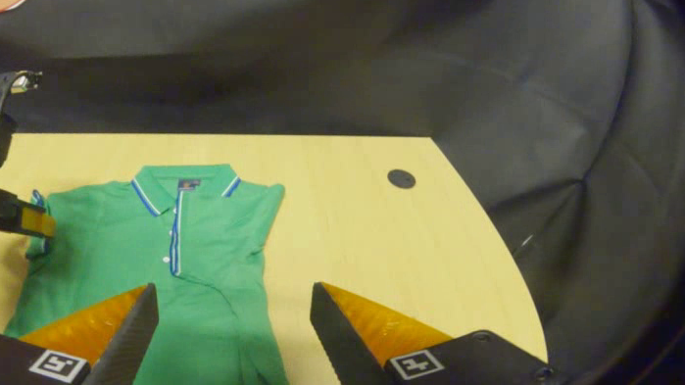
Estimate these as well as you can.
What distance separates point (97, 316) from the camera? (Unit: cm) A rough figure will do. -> Relative to the camera, point (97, 316) sits at a depth of 9 centimetres.
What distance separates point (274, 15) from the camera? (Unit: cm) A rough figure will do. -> Relative to the camera, point (274, 15) sits at a depth of 45 centimetres.
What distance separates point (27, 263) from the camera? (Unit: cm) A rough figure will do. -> Relative to the camera, point (27, 263) sits at a depth of 25 centimetres.
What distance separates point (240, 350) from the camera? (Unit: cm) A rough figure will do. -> Relative to the camera, point (240, 350) sits at a depth of 29 centimetres.
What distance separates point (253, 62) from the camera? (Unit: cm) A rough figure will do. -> Relative to the camera, point (253, 62) sits at a depth of 51 centimetres.
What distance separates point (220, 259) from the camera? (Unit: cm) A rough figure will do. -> Relative to the camera, point (220, 259) sits at a depth of 37 centimetres.
